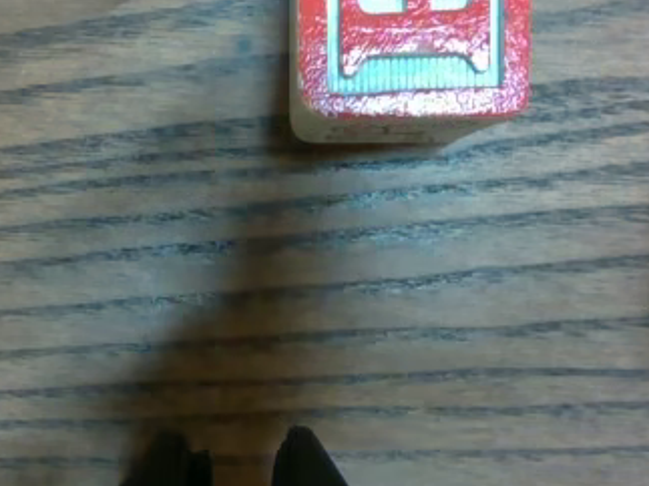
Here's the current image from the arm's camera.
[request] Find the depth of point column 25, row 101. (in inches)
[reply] 4 in
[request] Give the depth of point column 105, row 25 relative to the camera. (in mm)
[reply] 113 mm
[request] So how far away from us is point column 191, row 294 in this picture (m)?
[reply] 0.12 m
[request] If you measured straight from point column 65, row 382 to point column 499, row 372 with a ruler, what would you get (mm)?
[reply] 78 mm
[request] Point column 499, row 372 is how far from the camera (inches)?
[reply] 5 in
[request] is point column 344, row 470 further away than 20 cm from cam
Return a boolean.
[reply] False
